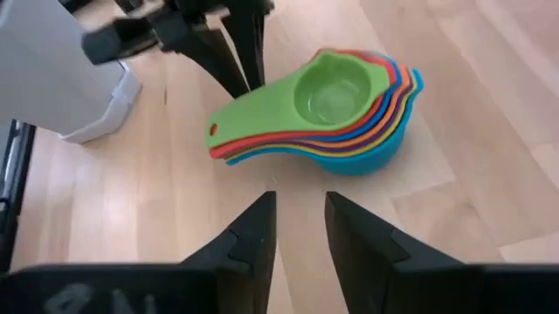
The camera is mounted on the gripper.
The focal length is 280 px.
The fingertips would draw even with the green measuring cup after a forward move of 4 in.
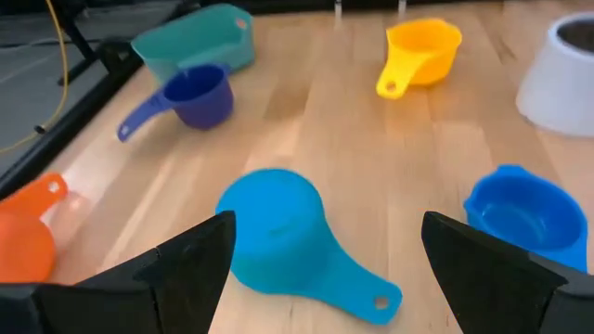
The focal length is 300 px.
The fingertips would draw even with the dark blue cup at [209, 111] after a forward move of 10 in.
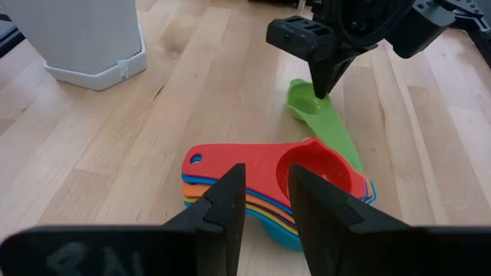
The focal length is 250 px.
The fingertips would draw even with the green measuring cup after a forward move of 8 in.
